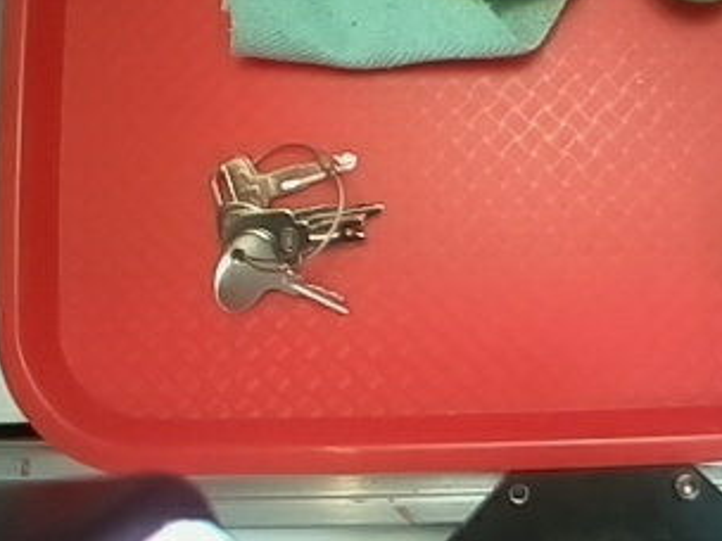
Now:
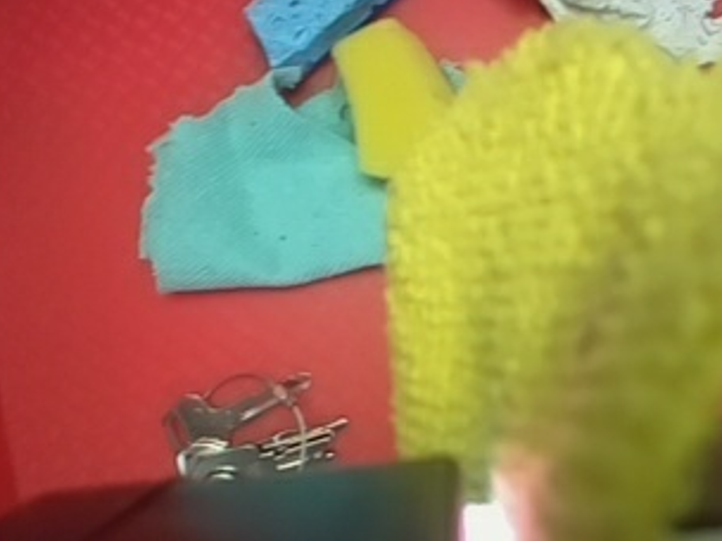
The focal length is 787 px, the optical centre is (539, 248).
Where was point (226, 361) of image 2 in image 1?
[280, 135]
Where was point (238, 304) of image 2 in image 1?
[301, 84]
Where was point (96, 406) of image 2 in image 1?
[150, 158]
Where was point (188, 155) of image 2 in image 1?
out of view
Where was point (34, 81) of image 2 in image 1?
out of view
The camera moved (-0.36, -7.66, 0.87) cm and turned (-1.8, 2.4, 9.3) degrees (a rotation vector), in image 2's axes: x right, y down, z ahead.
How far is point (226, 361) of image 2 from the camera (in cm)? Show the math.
Match in image 1: (280, 135)
Lens distortion: small
Corrected for the turn = (280, 135) rotated by (1.8, -2.4, -9.3) degrees = (225, 155)
Disparity in y = 155 - 361 = -206 px
Pixels from centre = 155 - 248 = -93 px
Depth = (focal length · move down - pixels from centre · move ahead) / disparity = (787 · (-7.66) - (-93) · 0.87) / (-206) = (-6028.42 - (-80.91)) / (-206) = -5947.51 / (-206) = 28.9 cm
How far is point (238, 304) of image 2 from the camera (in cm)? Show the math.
Match in image 1: (301, 84)
Lens distortion: small
Corrected for the turn = (301, 84) rotated by (1.8, -2.4, -9.3) degrees = (237, 100)
Disparity in y = 100 - 304 = -204 px
Pixels from centre = 100 - 248 = -148 px
Depth = (focal length · move down - pixels from centre · move ahead) / disparity = (787 · (-7.66) - (-148) · 0.87) / (-204) = (-6028.42 - (-128.76)) / (-204) = -5899.66 / (-204) = 28.9 cm
